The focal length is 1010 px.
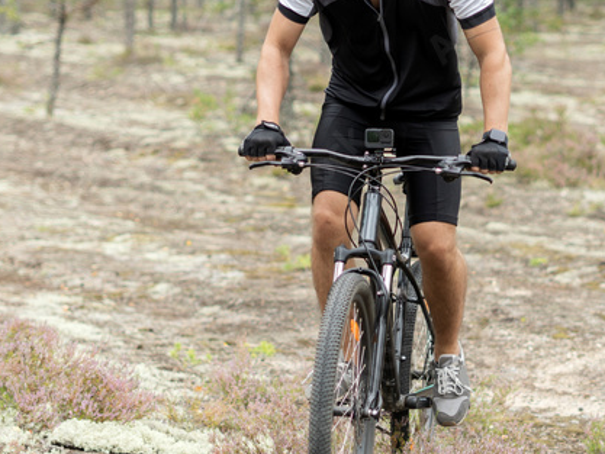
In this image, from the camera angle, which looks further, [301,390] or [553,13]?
[553,13]

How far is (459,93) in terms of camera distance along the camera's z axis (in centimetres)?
460

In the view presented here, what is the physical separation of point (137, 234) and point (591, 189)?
680 centimetres

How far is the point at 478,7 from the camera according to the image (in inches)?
167

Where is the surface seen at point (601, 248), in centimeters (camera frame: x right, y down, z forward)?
(354, 26, 1164)

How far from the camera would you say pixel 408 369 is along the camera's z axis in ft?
14.9

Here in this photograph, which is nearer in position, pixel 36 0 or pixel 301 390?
pixel 301 390

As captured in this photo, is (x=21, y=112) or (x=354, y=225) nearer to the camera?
(x=354, y=225)

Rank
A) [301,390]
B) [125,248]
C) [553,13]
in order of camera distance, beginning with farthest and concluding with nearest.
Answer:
[553,13] → [125,248] → [301,390]

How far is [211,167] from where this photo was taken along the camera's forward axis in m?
17.2

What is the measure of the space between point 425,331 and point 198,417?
1606 mm

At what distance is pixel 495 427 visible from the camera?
567cm

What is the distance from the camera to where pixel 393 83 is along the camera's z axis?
4.43m

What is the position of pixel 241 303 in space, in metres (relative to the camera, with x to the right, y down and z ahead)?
(-0.54, 0.70, 9.30)

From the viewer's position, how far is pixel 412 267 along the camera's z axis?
477cm

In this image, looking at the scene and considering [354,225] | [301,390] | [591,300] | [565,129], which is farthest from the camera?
[565,129]

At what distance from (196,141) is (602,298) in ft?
36.0

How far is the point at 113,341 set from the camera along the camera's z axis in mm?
7647

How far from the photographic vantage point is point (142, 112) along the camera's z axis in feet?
75.0

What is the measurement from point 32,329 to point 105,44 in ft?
102

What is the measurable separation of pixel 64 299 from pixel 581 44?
3284 cm

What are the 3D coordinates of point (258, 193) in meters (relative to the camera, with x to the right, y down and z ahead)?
(-0.64, -0.51, 15.38)

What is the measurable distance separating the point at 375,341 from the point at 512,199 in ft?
34.9
